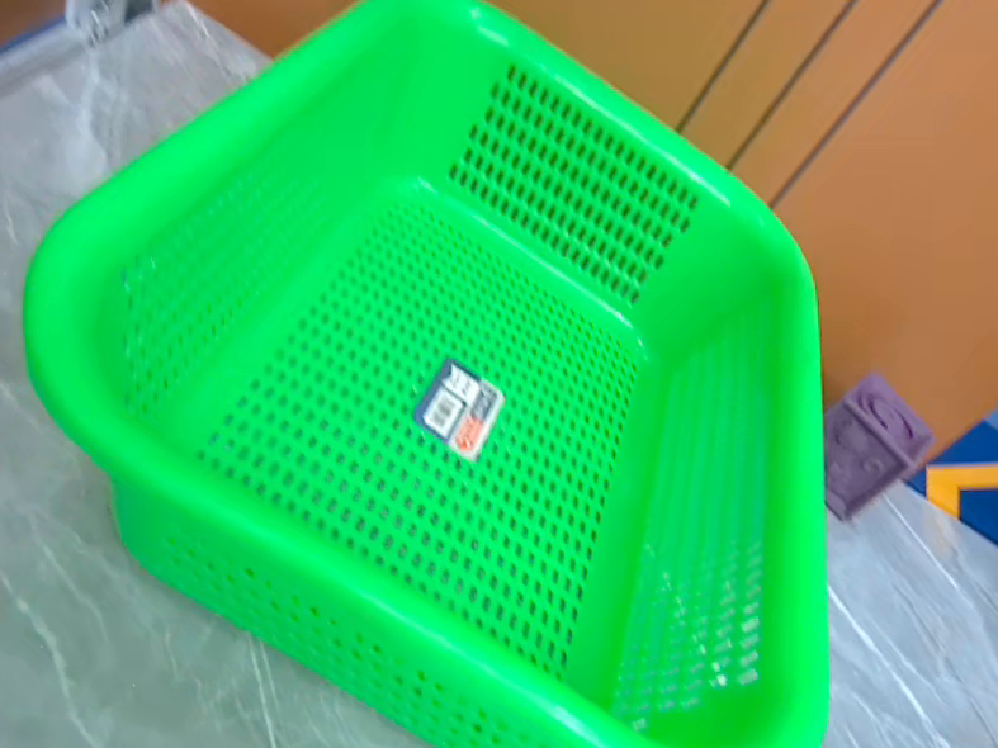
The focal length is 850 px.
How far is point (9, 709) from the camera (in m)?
0.250
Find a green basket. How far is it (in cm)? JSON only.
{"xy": [424, 327], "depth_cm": 43.1}
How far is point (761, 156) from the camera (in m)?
0.515
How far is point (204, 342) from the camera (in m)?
0.339
